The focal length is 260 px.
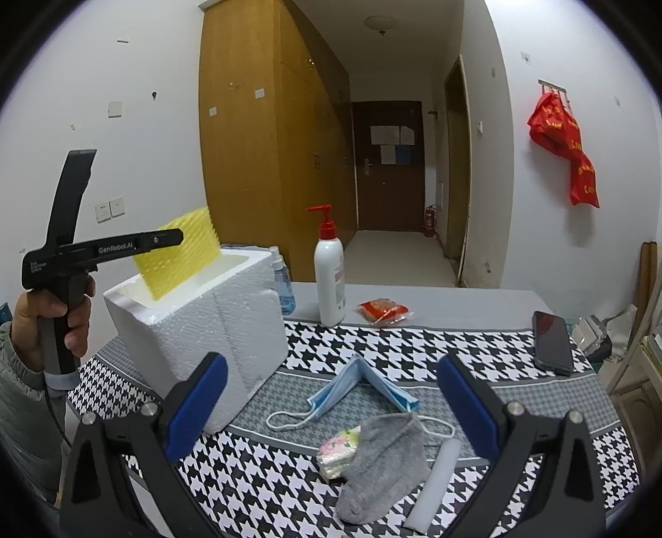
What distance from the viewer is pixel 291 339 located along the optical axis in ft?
1.328

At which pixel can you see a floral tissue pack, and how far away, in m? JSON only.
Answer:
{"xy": [337, 450], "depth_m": 0.194}

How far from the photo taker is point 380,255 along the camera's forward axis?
289.9 centimetres

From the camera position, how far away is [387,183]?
353.2cm

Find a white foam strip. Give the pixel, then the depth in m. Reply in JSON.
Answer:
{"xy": [434, 484], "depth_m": 0.161}

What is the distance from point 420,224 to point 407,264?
1.378 metres

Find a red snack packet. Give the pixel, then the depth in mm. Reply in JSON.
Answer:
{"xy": [382, 310], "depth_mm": 421}

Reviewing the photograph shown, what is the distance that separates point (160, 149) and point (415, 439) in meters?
1.626

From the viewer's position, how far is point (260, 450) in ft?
0.723

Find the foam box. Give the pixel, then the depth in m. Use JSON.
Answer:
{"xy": [231, 322], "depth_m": 0.247}

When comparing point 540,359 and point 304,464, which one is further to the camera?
point 540,359

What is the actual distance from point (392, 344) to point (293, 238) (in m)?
1.349

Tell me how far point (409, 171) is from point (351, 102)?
4.574 ft

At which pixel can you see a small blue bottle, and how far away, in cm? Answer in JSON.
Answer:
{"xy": [284, 286], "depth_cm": 46.5}

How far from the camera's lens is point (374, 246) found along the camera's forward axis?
3.224m

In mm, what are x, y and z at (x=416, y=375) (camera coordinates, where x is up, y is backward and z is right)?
(-125, -308, 114)

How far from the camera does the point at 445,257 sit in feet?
9.011

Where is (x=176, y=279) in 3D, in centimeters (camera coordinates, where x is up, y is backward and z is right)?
(0.3, -24.0, -16.9)

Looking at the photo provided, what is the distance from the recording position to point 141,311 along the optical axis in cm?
18.2

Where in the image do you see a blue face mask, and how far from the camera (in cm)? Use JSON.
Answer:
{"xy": [340, 387], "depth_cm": 27.4}

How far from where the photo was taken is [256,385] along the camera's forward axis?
297mm

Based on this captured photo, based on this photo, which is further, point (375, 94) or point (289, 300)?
point (375, 94)

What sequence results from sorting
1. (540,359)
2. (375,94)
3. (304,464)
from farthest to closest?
(375,94) > (540,359) > (304,464)
